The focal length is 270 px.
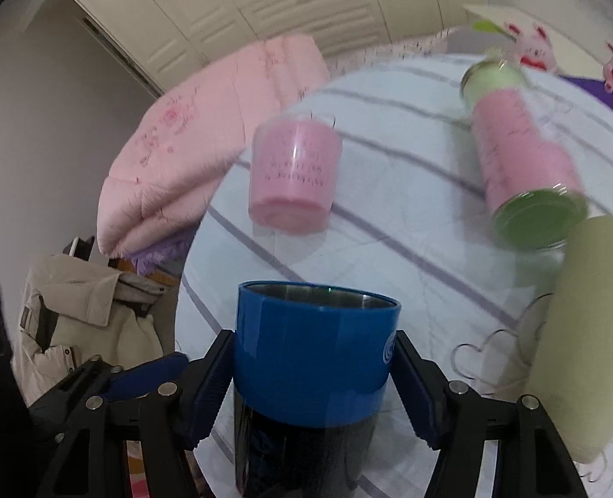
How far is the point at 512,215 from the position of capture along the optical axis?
0.110 m

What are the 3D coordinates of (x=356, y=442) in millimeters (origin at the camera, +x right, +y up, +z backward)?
(19, -74, -84)

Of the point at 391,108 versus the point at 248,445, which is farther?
the point at 391,108

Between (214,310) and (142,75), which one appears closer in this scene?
(214,310)

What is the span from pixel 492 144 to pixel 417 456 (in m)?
0.184

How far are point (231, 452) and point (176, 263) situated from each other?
992 mm

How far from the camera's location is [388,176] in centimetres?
19.5

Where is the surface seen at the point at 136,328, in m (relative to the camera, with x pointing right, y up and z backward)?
(-0.461, -0.208, -0.608)

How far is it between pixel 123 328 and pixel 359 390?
0.735 metres

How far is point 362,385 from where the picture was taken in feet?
0.269

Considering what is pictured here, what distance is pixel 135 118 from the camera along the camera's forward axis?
237.0 centimetres

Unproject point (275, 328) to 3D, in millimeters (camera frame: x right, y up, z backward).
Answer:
(-10, -25, -82)

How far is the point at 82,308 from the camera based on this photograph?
48.3 cm

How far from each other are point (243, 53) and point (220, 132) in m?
0.671

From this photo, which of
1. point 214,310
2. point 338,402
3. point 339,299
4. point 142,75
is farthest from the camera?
point 142,75

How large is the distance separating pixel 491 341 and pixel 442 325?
0.106 feet

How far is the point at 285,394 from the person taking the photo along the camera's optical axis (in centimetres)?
7.9

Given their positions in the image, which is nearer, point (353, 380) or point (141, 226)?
point (353, 380)

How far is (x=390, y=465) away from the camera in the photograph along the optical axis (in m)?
0.110

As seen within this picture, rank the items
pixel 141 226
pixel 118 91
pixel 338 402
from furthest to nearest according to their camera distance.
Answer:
pixel 118 91
pixel 141 226
pixel 338 402

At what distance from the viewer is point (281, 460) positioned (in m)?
0.076

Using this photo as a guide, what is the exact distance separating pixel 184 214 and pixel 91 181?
6.309 feet

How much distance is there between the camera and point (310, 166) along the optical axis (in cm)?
16.8
